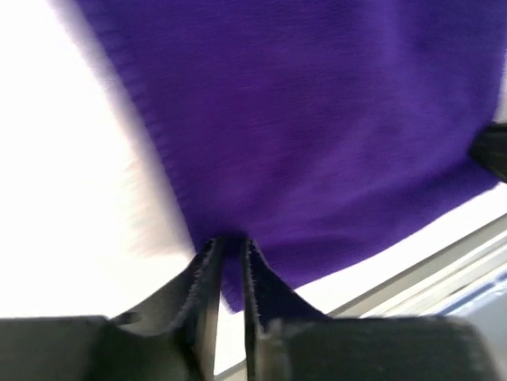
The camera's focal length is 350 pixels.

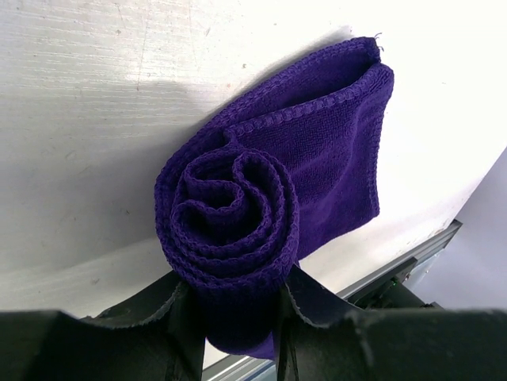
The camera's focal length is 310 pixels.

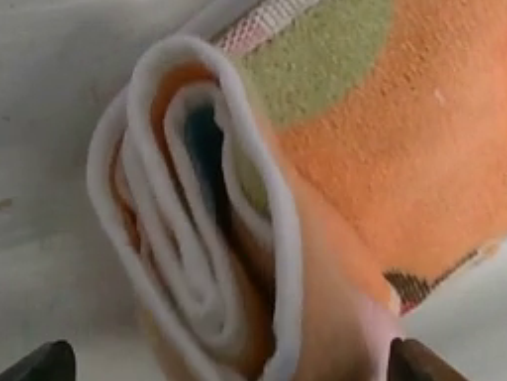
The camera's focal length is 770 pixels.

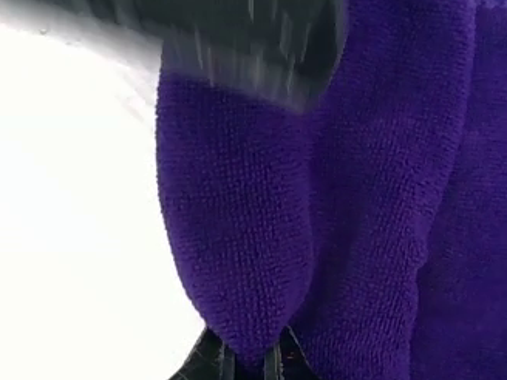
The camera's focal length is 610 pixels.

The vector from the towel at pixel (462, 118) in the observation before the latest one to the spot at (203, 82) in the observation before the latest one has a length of 8.2 cm.
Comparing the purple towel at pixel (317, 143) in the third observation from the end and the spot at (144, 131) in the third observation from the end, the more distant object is the purple towel at pixel (317, 143) in the third observation from the end.
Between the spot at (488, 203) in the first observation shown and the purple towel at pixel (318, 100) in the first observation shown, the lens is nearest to the purple towel at pixel (318, 100) in the first observation shown.
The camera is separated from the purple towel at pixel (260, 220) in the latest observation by 12.2 cm.
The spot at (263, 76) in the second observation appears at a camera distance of 13.4 cm.
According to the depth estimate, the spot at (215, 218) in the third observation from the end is 10.2 cm from the camera.
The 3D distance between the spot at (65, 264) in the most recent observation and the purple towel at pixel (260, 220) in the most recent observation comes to 9.7 cm.
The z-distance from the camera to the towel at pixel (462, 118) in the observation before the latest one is 19.4 cm.
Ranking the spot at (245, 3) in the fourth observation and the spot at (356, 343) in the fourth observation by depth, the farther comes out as the spot at (356, 343) in the fourth observation.
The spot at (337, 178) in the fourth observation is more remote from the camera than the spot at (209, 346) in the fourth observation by 2.5 cm.
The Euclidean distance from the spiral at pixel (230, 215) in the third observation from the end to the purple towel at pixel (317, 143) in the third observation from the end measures 6.7 cm.
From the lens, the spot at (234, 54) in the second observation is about 12.0 cm away.
